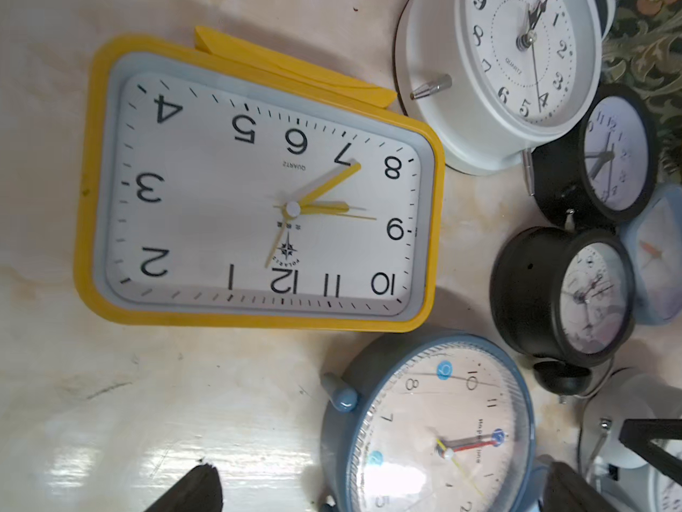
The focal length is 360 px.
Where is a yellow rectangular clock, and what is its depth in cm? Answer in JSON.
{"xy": [258, 197], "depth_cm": 15.4}
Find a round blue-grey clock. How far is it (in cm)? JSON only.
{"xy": [430, 460], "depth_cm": 19.5}
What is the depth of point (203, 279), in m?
0.146
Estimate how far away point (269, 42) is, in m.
0.181
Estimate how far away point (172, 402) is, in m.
0.169
